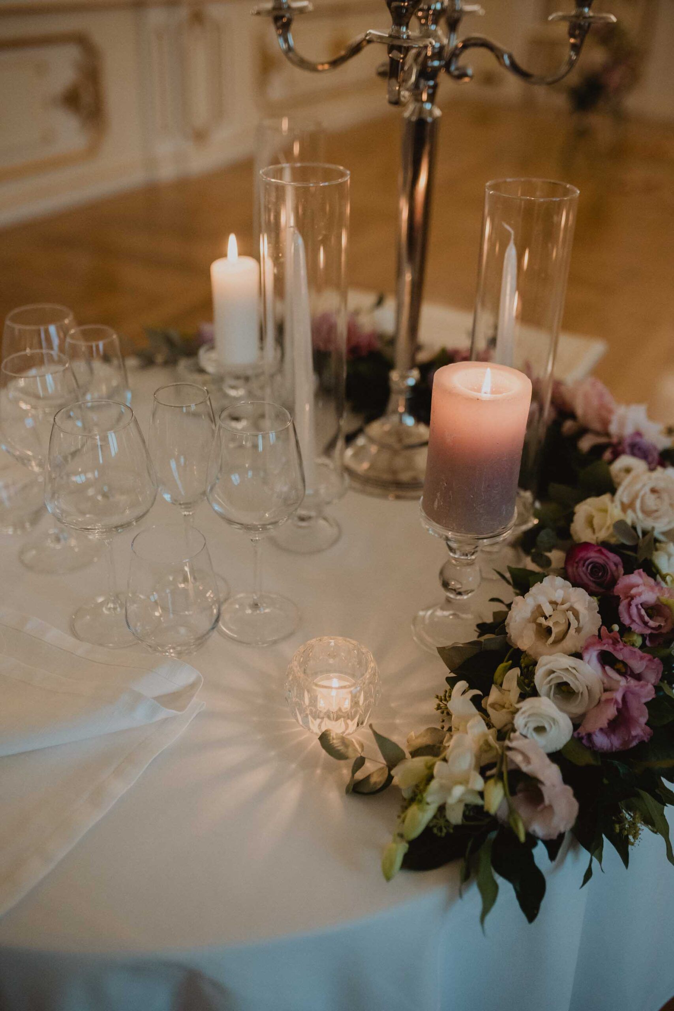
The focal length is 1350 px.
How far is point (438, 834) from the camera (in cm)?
87.0
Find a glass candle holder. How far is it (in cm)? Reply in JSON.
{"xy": [309, 331], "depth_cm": 114.3}
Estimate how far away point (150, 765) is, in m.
0.94
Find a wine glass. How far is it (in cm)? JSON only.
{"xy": [99, 495], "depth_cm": 101.2}
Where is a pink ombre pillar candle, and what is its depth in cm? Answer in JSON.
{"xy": [476, 447], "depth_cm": 97.7}
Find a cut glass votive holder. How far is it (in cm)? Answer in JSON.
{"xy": [333, 684], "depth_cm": 96.6}
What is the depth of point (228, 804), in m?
0.92
